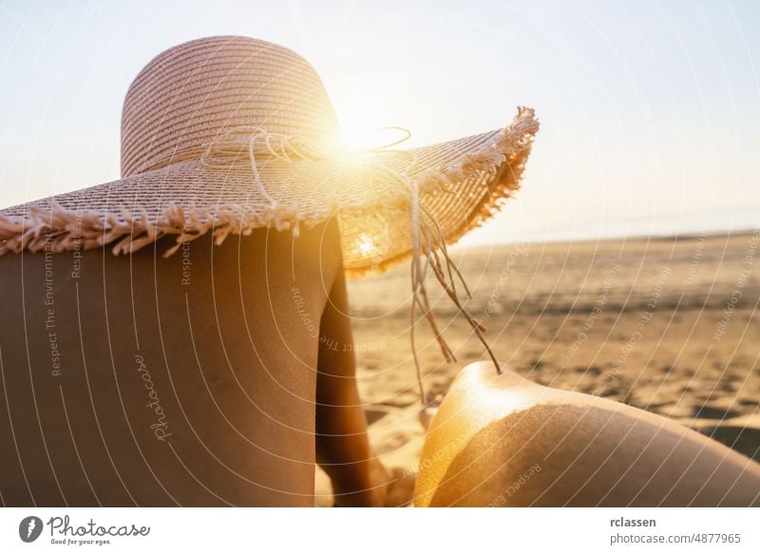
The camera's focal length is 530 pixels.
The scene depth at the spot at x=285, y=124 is eighteen inches.
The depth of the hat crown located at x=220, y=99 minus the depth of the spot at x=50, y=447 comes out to six inches.
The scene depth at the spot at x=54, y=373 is twelve inches.
